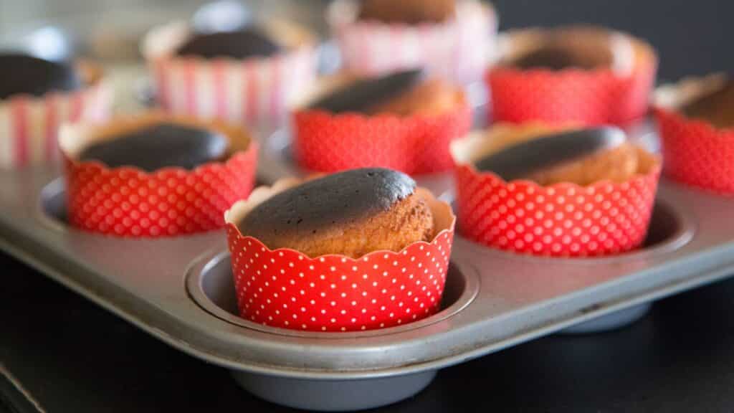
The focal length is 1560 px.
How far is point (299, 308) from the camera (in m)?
0.442
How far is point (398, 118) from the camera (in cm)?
56.7
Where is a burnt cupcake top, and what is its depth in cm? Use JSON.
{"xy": [328, 203], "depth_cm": 45.4}
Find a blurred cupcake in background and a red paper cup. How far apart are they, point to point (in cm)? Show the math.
Blurred cupcake in background: pixel (554, 189), depth ~ 48.7 cm
Red paper cup: pixel (338, 278), depth ~ 43.5 cm
Difference in the image plane ~ 7.1 cm
Depth difference = 48.7 - 43.5 = 5.2 cm
Distance = sqrt(difference in the image plane**2 + depth difference**2) = sqrt(7.1**2 + 5.2**2) = 8.8 cm
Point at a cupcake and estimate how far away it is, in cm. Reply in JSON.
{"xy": [340, 252], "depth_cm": 44.5}
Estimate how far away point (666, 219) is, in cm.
53.8
